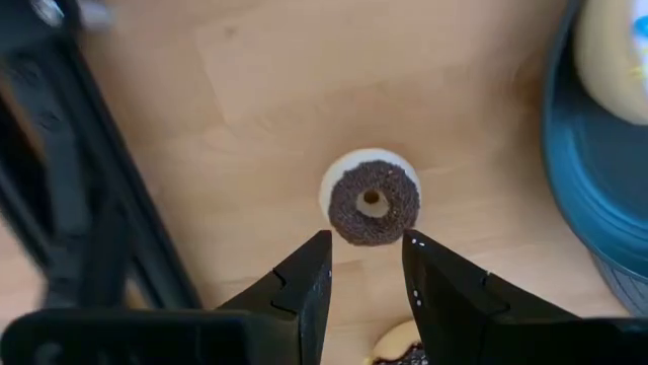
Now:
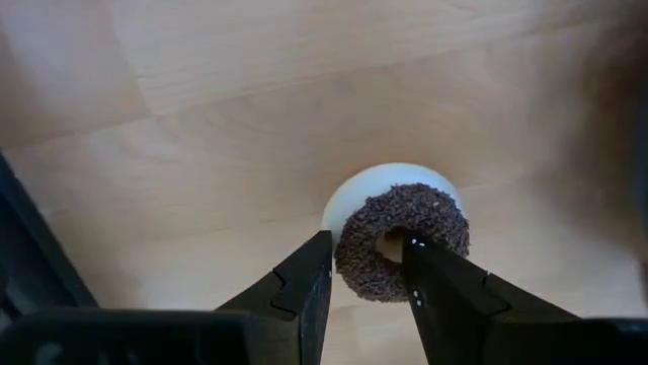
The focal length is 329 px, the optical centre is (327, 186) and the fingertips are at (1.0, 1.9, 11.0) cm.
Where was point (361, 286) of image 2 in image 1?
[348, 233]
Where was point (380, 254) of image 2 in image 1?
[359, 212]
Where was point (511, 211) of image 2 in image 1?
[465, 185]
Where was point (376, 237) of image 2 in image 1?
[354, 198]
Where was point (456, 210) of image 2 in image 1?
[405, 176]
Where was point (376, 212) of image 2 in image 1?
[350, 180]
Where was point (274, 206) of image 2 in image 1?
[300, 184]
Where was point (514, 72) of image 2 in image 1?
[466, 86]
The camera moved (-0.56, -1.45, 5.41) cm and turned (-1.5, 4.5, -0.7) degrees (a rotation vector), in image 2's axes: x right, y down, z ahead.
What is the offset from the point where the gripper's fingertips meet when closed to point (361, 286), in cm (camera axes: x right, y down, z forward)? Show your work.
Same point in image 1: (348, 233)
Lens distortion: small
With the camera's turn undone = (348, 233) rotated by (1.5, -4.5, 0.7) degrees = (322, 224)
Shift in y = 224 - 286 = -62 px
Pixels from centre = 224 - 186 = 38 px
Depth = (focal length × move down - pixels from centre × move ahead) / shift = (329 × (-1.45) - 38 × 5.41) / (-62) = (-477.05 - 205.58) / (-62) = -682.63 / (-62) = 11.0 cm
Right of the camera = (x - centre x) × depth / focal length = (361 - 327) × 11.0 / 329 = 1.1 cm
Down from the camera = (y - centre y) × depth / focal length = (286 - 186) × 11.0 / 329 = 3.3 cm
Offset = (right, down, depth) - fingertips = (1.1, 3.3, 11.0) - (1.0, 1.9, 11.0) = (0.1, 1.4, 0.0) cm
Between the fingers? maybe
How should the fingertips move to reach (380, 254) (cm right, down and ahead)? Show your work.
Same point in image 1: (359, 212)
Lens distortion: small
With the camera's turn undone = (359, 212) rotated by (1.5, -4.5, 0.7) degrees = (333, 203)
Shift in y = 203 - 254 = -51 px
Pixels from centre = 203 - 186 = 17 px
Depth = (focal length × move down - pixels from centre × move ahead) / shift = (329 × (-1.45) - 17 × 5.41) / (-51) = (-477.05 - 91.97) / (-51) = -569.02 / (-51) = 11.2 cm
Right of the camera = (x - centre x) × depth / focal length = (380 - 327) × 11.2 / 329 = 1.8 cm
Down from the camera = (y - centre y) × depth / focal length = (254 - 186) × 11.2 / 329 = 2.3 cm
Offset = (right, down, depth) - fingertips = (1.8, 2.3, 11.2) - (1.0, 1.9, 11.0) = (0.8, 0.4, 0.2) cm
Between the fingers? yes
